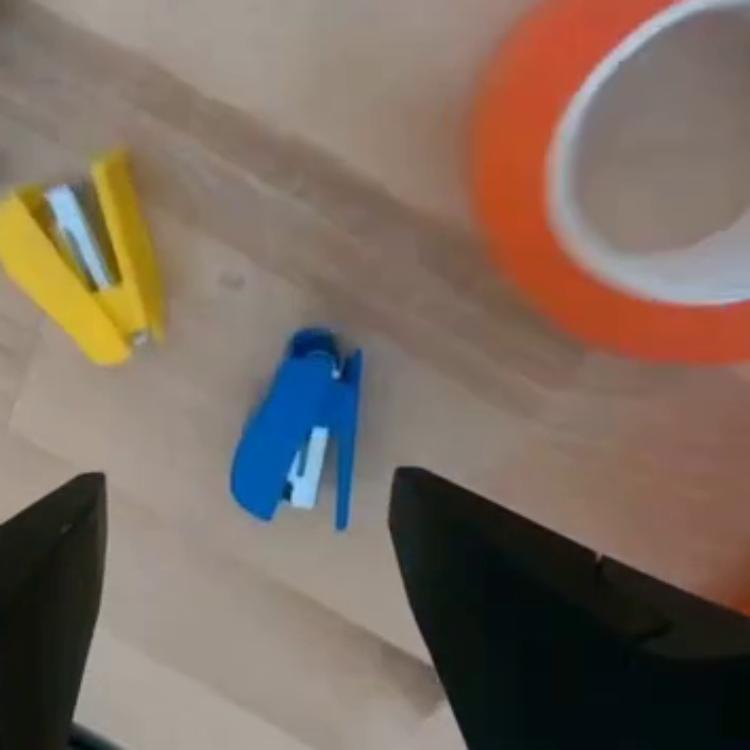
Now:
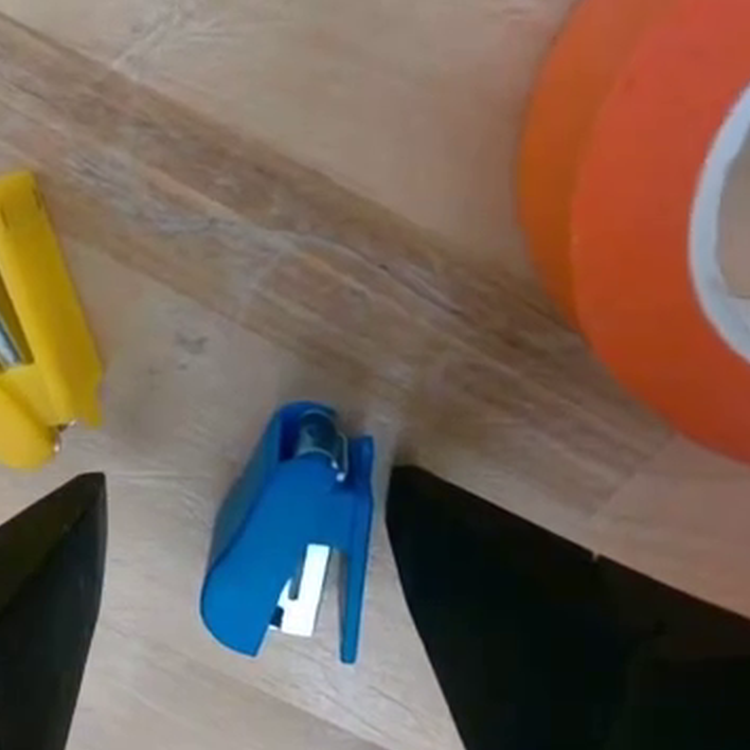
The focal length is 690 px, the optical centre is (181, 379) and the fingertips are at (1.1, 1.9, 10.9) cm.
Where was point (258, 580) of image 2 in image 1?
[273, 458]
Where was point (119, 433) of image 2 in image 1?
[176, 347]
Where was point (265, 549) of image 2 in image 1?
[279, 430]
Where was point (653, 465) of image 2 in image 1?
[575, 380]
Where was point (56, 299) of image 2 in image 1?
[140, 240]
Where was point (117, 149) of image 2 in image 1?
[185, 139]
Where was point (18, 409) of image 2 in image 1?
[107, 319]
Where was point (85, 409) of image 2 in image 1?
[155, 323]
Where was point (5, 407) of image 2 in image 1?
[98, 316]
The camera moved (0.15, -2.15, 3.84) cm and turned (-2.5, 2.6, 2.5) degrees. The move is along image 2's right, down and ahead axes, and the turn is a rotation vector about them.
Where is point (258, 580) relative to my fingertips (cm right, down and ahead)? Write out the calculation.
Same point in image 1: (273, 458)
Lens distortion: small
Without the rotation = (273, 458) rotated by (2.5, -2.6, -2.5) degrees = (244, 424)
Disparity in y = 424 − 580 = -156 px
Pixels from centre = 424 − 379 = 45 px
Depth = (focal length × move down − pixels from centre × move ahead) ÷ disparity = (690 × (-2.15) − 45 × 3.84) ÷ (-156) = (-1483.5 − 172.8) ÷ (-156) = -1656.3 ÷ (-156) = 10.6 cm
Right of the camera = (x − centre x) × depth ÷ focal length = (258 − 181) × 10.6 ÷ 690 = 1.2 cm
Down from the camera = (y − centre y) × depth ÷ focal length = (580 − 379) × 10.6 ÷ 690 = 3.1 cm
Offset = (right, down, depth) − fingertips = (1.2, 3.1, 10.6) − (1.1, 1.9, 10.9) = (0.1, 1.2, -0.3) cm
Would the fingertips close on that exact spot? maybe
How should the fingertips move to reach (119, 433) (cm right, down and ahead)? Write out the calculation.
Same point in image 1: (176, 347)
Lens distortion: small
Without the rotation = (176, 347) rotated by (2.5, -2.6, -2.5) degrees = (143, 318)
Disparity in y = 318 − 433 = -115 px
Pixels from centre = 318 − 379 = -61 px
Depth = (focal length × move down − pixels from centre × move ahead) ÷ disparity = (690 × (-2.15) − (-61) × 3.84) ÷ (-115) = (-1483.5 − (-234.24)) ÷ (-115) = -1249.26 ÷ (-115) = 10.9 cm
Right of the camera = (x − centre x) × depth ÷ focal length = (119 − 181) × 10.9 ÷ 690 = -1.0 cm
Down from the camera = (y − centre y) × depth ÷ focal length = (433 − 379) × 10.9 ÷ 690 = 0.9 cm
Offset = (right, down, depth) − fingertips = (-1.0, 0.9, 10.9) − (1.1, 1.9, 10.9) = (-2.1, -1.0, 0.0) cm
Would the fingertips close on that exact spot? maybe
